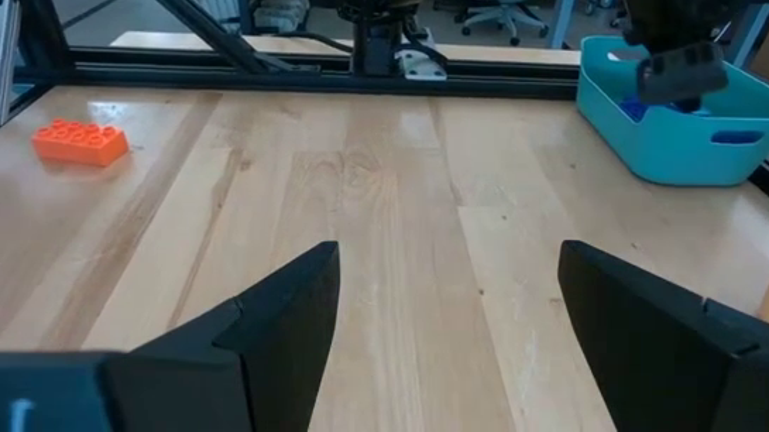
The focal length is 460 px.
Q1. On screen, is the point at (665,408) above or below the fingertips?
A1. The point at (665,408) appears below the fingertips in the picture.

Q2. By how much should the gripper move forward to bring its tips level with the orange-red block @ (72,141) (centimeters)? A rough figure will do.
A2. About 26 cm along the axis.

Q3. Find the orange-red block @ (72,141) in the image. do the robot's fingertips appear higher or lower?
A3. The robot's fingertips are lower in the image.

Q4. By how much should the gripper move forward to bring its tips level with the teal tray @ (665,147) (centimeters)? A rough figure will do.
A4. About 28 cm along the axis.

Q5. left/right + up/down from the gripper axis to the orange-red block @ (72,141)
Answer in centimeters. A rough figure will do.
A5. It's 29 cm left and 5 cm down in the gripper's frame.

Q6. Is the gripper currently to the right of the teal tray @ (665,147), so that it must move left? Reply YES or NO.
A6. NO

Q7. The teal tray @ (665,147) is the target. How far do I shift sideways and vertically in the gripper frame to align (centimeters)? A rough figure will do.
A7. In the gripper frame, pointing the fingers straight at the teal tray @ (665,147) calls for a shift of 21 cm right and 6 cm down.

